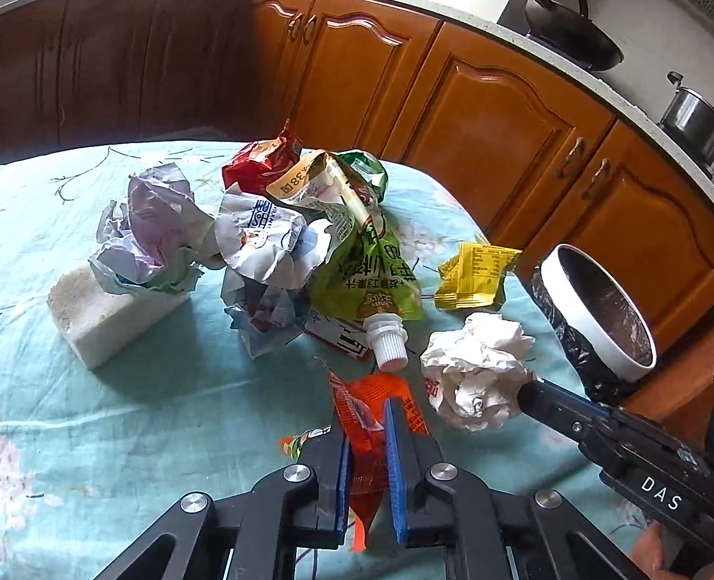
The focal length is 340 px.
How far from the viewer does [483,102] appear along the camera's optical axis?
67.4cm

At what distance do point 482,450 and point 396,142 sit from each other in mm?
848

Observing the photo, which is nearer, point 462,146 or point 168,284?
point 168,284

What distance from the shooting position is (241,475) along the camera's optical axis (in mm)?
146

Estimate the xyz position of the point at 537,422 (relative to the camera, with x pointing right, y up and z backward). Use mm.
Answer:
(139, -100, -220)

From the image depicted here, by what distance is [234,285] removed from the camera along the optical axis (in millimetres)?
164

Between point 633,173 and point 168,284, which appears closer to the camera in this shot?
point 168,284

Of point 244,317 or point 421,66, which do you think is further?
point 421,66

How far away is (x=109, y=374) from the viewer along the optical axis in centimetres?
15.5

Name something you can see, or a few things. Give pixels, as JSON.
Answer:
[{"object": "orange-red snack wrapper", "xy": [364, 413]}]

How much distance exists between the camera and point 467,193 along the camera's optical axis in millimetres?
807

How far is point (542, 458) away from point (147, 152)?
0.485 m

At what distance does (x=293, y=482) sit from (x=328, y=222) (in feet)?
0.454

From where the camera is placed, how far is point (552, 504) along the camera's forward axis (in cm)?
5.6

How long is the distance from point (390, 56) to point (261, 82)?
0.556 metres

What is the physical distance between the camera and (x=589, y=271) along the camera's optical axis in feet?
1.438

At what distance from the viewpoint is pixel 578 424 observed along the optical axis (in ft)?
0.412

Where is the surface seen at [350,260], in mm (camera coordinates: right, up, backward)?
(-4, 17, -196)
